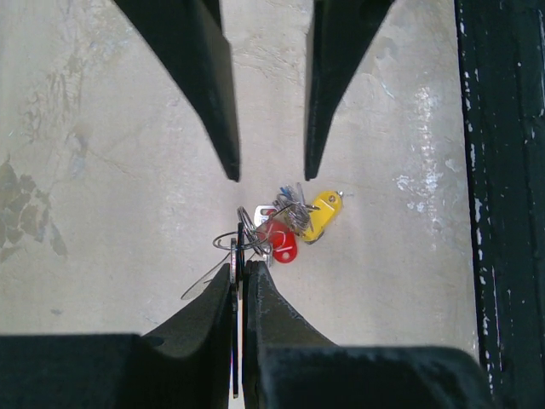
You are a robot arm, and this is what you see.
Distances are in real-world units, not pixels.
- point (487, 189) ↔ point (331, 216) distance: 0.129 metres.
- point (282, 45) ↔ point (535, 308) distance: 0.306 metres.
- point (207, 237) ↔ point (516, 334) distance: 0.263 metres.
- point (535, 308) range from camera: 0.286 metres.
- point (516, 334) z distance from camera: 0.286 metres.
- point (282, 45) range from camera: 0.340 metres.
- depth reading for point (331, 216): 0.310 metres.
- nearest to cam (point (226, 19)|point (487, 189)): Point (487, 189).
